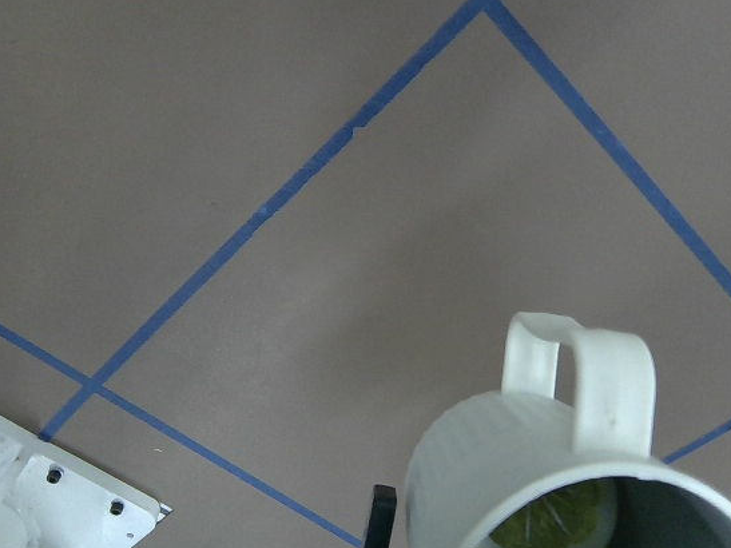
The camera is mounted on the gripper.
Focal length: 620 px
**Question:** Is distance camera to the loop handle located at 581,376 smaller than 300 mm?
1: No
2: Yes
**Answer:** 2

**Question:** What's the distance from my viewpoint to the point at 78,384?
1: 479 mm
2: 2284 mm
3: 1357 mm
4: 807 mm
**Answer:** 1

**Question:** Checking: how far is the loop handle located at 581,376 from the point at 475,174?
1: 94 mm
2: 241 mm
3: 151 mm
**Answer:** 2

